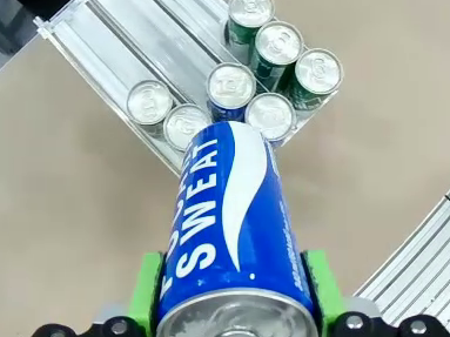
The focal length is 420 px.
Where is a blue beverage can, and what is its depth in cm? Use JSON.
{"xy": [236, 330], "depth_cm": 11.3}
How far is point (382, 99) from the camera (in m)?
0.590
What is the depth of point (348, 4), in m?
0.611
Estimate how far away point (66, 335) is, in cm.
9.5
